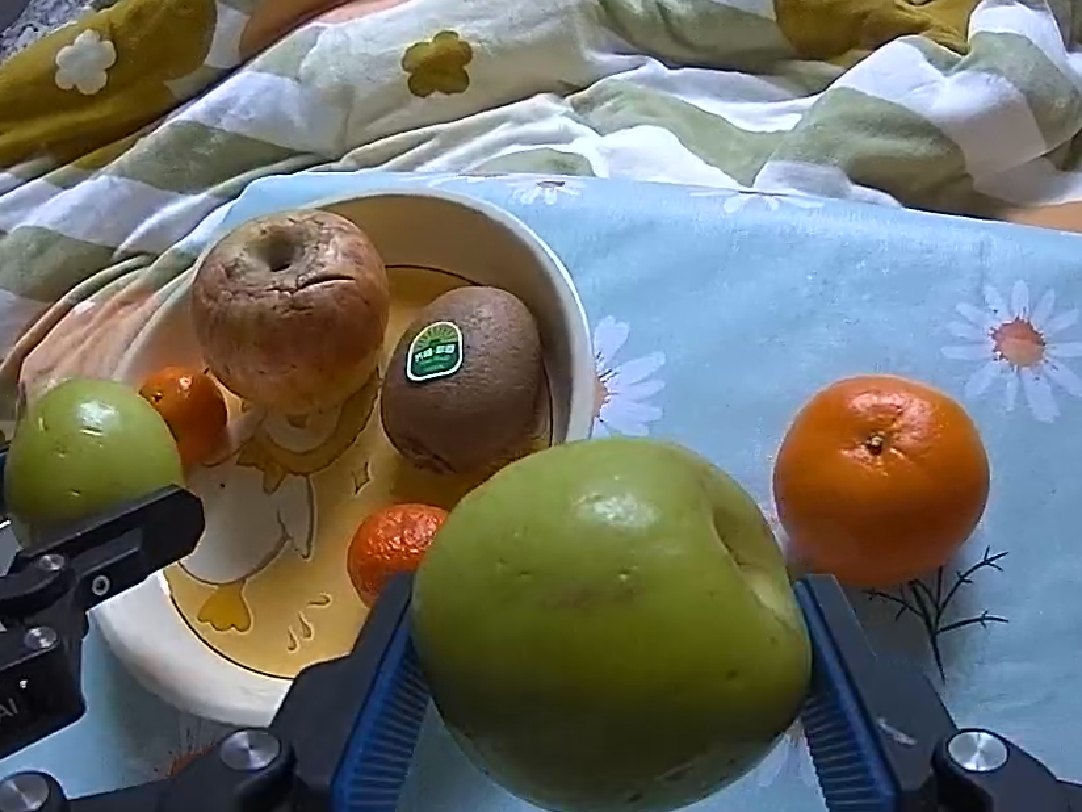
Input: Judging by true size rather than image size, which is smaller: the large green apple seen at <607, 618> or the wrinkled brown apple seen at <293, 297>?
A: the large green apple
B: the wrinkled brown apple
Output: A: the large green apple
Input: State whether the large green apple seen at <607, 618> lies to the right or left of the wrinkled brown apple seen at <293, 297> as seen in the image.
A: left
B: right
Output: B: right
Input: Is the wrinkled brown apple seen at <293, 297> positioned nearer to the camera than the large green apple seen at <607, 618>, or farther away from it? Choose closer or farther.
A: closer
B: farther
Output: B: farther
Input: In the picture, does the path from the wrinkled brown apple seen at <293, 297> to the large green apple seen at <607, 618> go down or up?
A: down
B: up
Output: A: down
